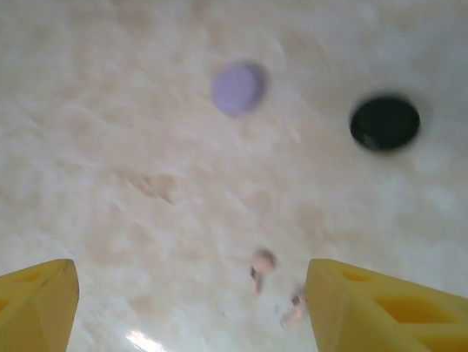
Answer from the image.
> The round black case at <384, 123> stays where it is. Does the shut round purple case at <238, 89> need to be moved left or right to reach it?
right
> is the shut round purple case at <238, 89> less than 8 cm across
yes
